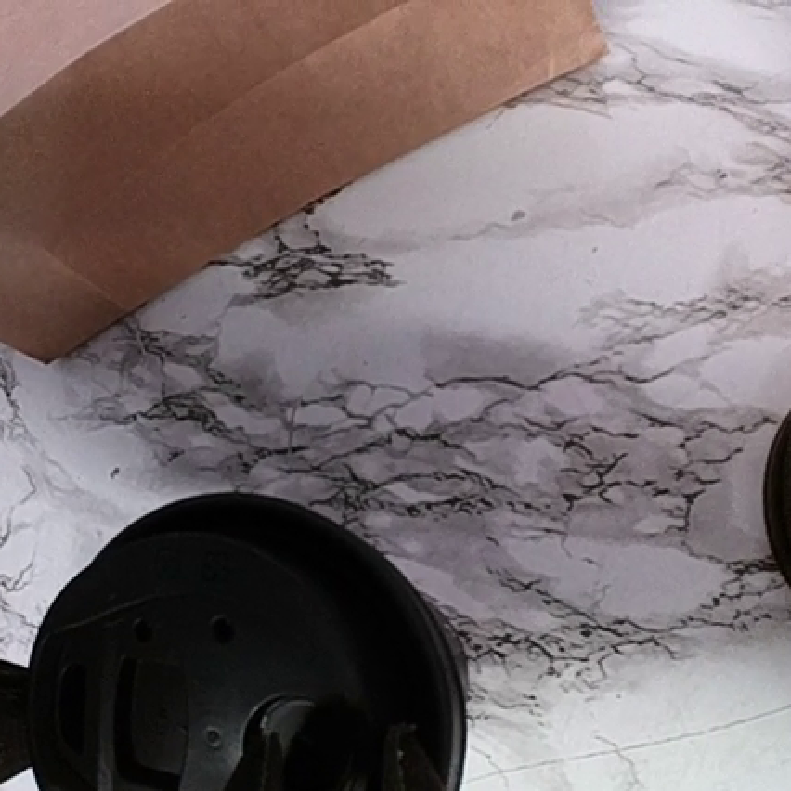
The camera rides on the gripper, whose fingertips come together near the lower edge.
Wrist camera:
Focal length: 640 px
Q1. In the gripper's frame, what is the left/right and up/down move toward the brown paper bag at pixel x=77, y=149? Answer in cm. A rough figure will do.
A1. It's 9 cm to the left and 9 cm up.

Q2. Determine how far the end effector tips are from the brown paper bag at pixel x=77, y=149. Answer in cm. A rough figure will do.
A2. It measures 21 cm.

